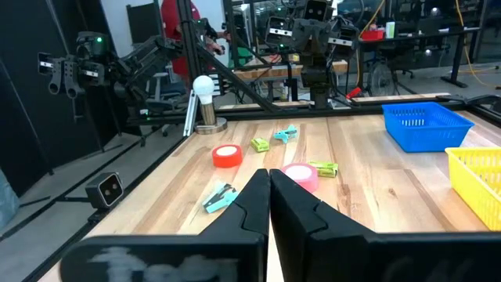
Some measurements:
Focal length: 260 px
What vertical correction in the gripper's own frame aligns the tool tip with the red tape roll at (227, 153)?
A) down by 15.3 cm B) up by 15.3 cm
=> A) down by 15.3 cm
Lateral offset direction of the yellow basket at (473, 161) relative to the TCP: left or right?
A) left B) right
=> B) right
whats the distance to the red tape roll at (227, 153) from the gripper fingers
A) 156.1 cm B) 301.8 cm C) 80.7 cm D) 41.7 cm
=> D) 41.7 cm
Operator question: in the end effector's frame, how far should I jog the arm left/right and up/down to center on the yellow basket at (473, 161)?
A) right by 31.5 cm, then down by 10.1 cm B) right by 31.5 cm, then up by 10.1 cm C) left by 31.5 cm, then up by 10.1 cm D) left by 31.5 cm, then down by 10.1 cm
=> A) right by 31.5 cm, then down by 10.1 cm
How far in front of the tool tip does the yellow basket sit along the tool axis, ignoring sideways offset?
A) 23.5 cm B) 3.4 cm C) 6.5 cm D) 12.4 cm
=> A) 23.5 cm
